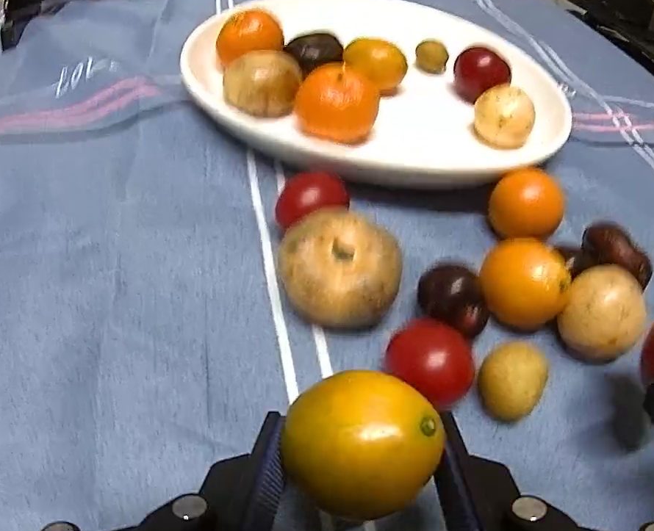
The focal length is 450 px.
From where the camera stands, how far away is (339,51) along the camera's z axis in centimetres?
27.9

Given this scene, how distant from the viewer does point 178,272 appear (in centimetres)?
18.0

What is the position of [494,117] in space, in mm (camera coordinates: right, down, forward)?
(95, -87, 239)

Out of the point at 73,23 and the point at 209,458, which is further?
the point at 73,23

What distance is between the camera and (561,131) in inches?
9.23

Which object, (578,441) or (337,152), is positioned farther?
(337,152)

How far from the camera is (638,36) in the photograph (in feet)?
3.00

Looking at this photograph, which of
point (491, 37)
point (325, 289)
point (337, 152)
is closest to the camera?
point (325, 289)

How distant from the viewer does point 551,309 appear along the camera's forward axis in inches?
6.21

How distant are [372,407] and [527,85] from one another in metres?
0.30

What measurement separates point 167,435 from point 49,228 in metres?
0.12

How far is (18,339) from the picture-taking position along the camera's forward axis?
150 mm

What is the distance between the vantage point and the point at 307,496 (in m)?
0.10

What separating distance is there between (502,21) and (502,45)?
0.16 m

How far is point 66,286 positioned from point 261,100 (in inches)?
5.51

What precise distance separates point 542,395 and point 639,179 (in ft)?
0.73

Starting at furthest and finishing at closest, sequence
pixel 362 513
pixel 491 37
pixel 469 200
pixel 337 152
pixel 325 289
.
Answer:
pixel 491 37 > pixel 469 200 > pixel 337 152 > pixel 325 289 > pixel 362 513

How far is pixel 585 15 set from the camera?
107.2cm

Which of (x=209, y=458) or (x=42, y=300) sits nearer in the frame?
(x=209, y=458)

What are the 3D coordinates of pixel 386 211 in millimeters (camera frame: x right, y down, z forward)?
(28, -26, 213)

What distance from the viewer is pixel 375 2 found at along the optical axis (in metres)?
0.35

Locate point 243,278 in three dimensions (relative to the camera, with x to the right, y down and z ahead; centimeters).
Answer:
(-3.4, 0.5, 18.2)

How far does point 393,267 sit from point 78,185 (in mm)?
168
